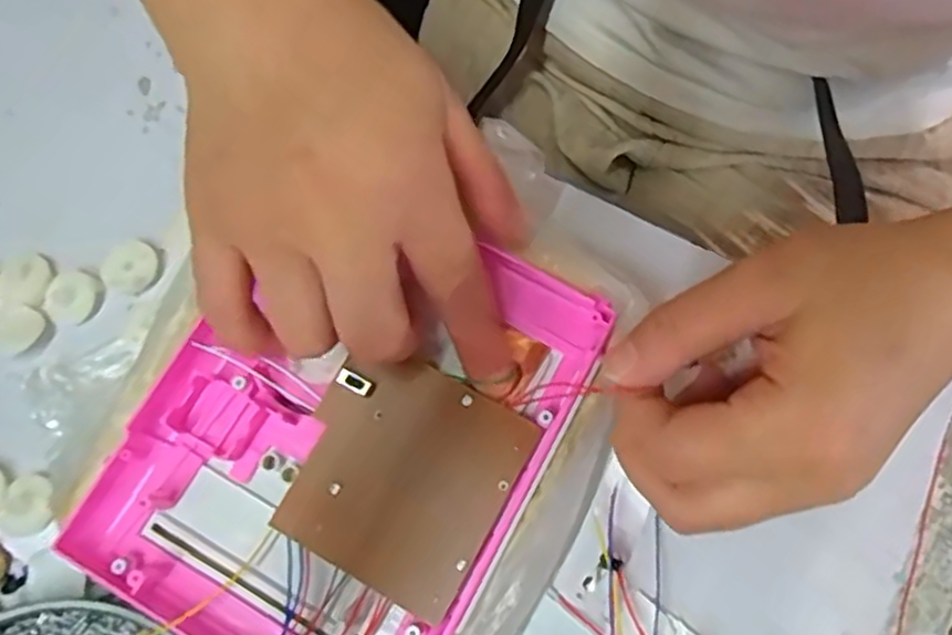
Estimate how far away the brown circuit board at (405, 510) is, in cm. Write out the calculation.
Endpoints: (453, 377), (347, 574)
True size ≈ 7.7 cm
Size in the image = √((453 - 347)² + (574 - 377)²) = 224 px
Focal length ≈ 730 px
Distance from the camera = focal length × true size / size in the image = 730 × 7.7 / 224 = 25.1 cm
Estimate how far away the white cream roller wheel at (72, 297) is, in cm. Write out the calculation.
Endpoints: (44, 297), (102, 297)
True size ≈ 2.5 cm
Size in the image = 102 - 44 = 58 px
Distance from the camera = focal length × true size / size in the image = 730 × 2.5 / 58 = 31.5 cm
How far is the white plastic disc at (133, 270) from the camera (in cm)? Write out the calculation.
Endpoints: (98, 268), (160, 268)
True size ≈ 2.7 cm
Size in the image = 160 - 98 = 62 px
Distance from the camera = focal length × true size / size in the image = 730 × 2.7 / 62 = 31.8 cm
